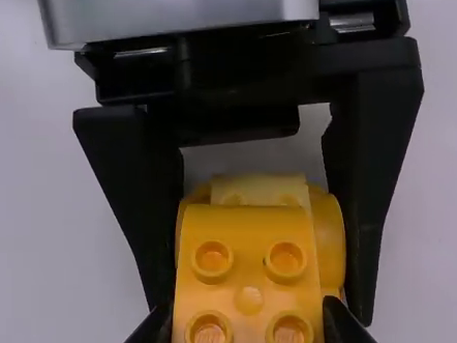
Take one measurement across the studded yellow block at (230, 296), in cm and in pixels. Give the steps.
Real size ≈ 3.1 cm
Endpoints: (176, 293), (321, 302)
Size in the image = √((321 − 176)² + (302 − 293)²) = 145 px
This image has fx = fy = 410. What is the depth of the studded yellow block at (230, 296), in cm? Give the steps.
Distance = focal length × real size ÷ size in the image = 410 × 3.1 ÷ 145 = 8.8 cm
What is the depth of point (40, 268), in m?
0.159
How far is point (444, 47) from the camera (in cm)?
24.3
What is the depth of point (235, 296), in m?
0.087
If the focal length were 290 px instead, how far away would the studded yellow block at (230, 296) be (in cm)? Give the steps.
Distance = focal length × real size ÷ size in the image = 290 × 3.1 ÷ 145 = 6.2 cm
